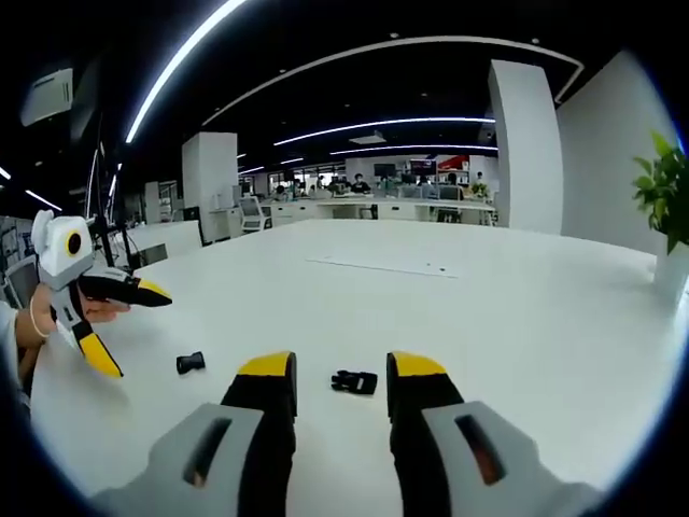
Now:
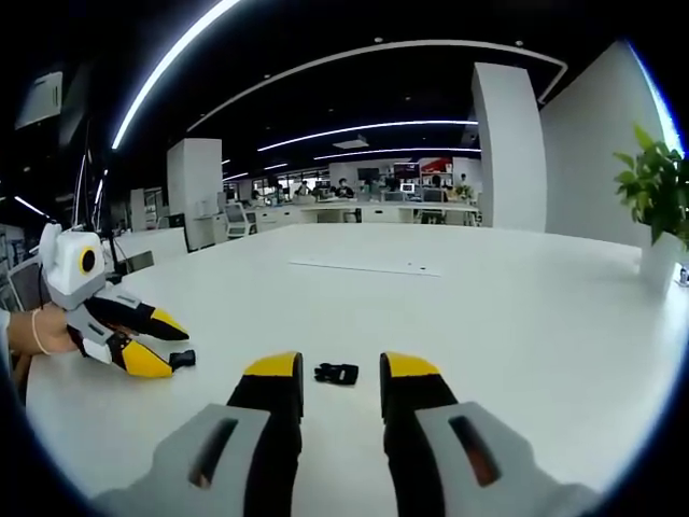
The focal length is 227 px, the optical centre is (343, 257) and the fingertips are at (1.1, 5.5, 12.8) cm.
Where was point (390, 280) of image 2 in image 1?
[406, 281]
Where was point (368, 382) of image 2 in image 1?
[382, 388]
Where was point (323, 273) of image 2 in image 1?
[336, 271]
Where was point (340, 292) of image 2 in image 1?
[355, 293]
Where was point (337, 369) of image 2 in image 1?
[355, 377]
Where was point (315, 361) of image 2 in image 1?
[331, 367]
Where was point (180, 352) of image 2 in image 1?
[188, 355]
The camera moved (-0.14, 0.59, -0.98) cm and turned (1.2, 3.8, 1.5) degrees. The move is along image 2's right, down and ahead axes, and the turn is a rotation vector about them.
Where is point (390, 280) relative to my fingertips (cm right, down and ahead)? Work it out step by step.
Match in image 1: (406, 281)
Lens distortion: small
Corrected for the turn = (406, 281) rotated by (-1.2, -3.8, -1.5) degrees = (391, 284)
Disparity in y = 284 − 280 = 4 px, too small to triangulate
Depth ≈ 33.5 cm
Right of the camera = (x − centre x) × depth ÷ focal length = (390 − 343) × 33.5 ÷ 227 = 6.9 cm
Down from the camera = (y − centre y) × depth ÷ focal length = (280 − 257) × 33.5 ÷ 227 = 3.4 cm
Offset = (right, down, depth) − fingertips = (6.9, 3.4, 33.5) − (1.1, 5.5, 12.8) = (5.8, -2.1, 20.7) cm
Between the fingers? no
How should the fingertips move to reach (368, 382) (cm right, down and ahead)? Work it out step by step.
Match in image 1: (382, 388)
Lens distortion: too large to triangulate
Depth ≈ 14.4 cm
Right of the camera ≈ 1.8 cm
Down from the camera ≈ 8.9 cm
Offset = (right, down, depth) − fingertips = (1.8, 8.9, 14.4) − (1.1, 5.5, 12.8) = (0.7, 3.4, 1.6) cm
Between the fingers? no
